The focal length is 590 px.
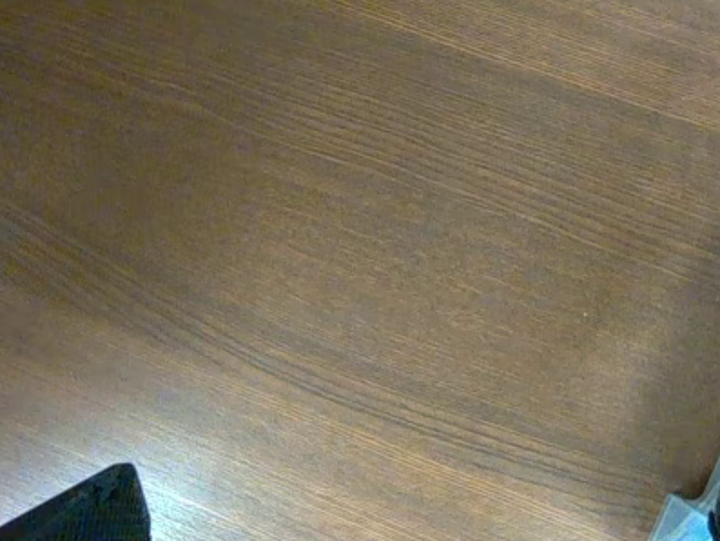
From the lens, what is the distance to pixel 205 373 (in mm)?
453

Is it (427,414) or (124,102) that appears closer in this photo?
(427,414)

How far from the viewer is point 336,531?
42.0cm

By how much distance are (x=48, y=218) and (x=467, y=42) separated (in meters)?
0.35

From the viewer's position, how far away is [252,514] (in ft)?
1.43

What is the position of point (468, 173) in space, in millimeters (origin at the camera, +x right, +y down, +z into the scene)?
(79, -70, 421)

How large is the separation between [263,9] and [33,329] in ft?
1.00

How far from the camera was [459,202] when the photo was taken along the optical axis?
42.1 cm

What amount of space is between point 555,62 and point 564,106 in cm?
3.3

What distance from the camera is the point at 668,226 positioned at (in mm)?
385

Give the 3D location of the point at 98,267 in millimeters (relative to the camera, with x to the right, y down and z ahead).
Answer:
(-198, -2, 482)

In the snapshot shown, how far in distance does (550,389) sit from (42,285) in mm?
395

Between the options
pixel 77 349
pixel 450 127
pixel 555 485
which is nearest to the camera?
pixel 555 485

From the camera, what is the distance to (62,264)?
0.49 m

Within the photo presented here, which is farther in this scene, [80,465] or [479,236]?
[80,465]

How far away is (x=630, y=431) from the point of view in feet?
1.24

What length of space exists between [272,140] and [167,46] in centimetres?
11.8

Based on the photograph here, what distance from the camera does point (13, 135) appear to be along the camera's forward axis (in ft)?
1.67

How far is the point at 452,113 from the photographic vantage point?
1.405ft

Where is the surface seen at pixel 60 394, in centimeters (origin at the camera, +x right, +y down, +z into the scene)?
(-22.6, 9.5, 47.9)

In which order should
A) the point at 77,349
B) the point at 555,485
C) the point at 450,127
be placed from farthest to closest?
the point at 77,349
the point at 450,127
the point at 555,485

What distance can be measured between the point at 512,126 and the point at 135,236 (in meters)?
0.30
